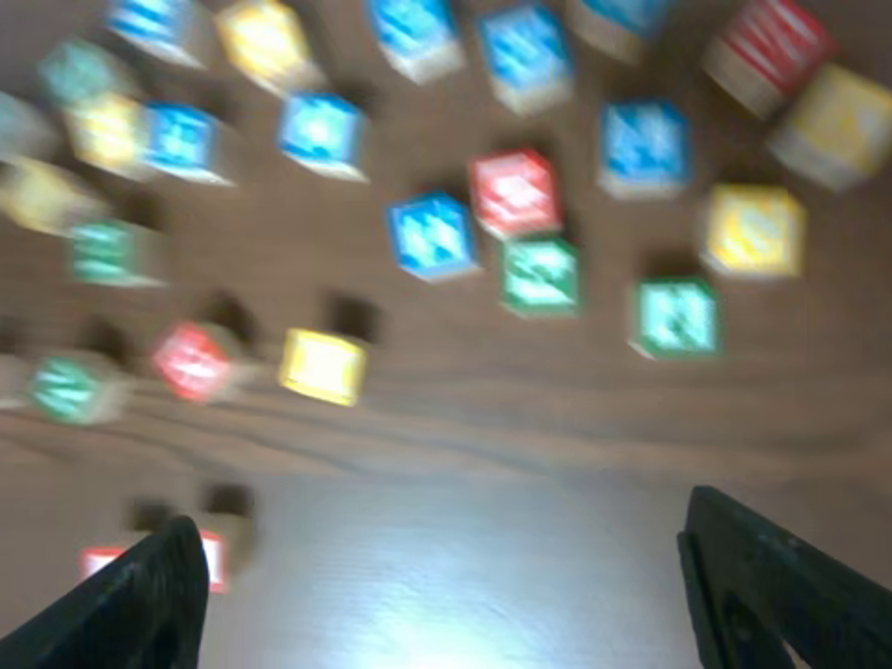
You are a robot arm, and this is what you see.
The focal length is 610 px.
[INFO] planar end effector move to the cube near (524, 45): 4 cm right / 8 cm up
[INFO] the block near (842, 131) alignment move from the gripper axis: 17 cm right / 4 cm up
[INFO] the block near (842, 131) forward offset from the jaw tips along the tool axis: 19 cm
